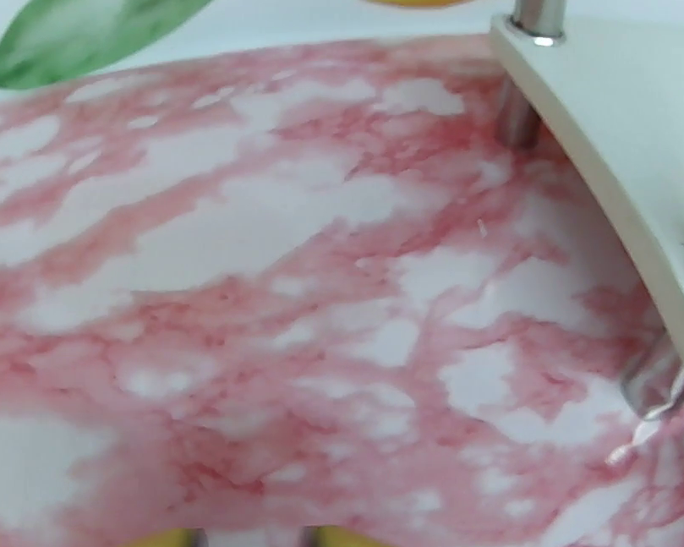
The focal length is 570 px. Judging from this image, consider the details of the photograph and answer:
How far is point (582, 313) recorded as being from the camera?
0.717ft

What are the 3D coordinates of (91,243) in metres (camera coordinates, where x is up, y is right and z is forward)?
(0.014, -0.116, 0.248)

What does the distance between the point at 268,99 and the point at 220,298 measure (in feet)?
0.476

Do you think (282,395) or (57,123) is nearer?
(282,395)

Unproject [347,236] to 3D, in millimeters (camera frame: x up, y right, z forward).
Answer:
(16, 2, 247)

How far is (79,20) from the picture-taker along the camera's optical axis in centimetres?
35.4

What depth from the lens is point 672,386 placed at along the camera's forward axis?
0.556ft

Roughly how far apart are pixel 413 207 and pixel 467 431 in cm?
11.0

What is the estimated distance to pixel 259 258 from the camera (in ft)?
0.786

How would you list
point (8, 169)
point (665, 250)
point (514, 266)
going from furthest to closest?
point (8, 169) → point (514, 266) → point (665, 250)

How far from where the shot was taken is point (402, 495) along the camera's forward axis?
174 mm

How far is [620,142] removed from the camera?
0.185 metres

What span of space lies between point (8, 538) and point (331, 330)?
143 millimetres

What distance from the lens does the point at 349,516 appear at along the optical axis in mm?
169

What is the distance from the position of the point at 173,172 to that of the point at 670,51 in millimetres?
272

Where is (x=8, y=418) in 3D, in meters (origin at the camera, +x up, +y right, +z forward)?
(-0.057, -0.126, 0.187)

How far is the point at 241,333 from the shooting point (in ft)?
0.705

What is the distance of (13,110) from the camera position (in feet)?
1.096

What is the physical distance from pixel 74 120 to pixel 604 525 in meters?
0.349

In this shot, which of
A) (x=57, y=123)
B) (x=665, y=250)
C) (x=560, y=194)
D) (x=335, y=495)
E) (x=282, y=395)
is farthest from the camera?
(x=57, y=123)

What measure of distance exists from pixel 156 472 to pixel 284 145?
0.178 m

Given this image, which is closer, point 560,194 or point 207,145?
point 560,194

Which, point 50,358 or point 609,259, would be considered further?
point 609,259
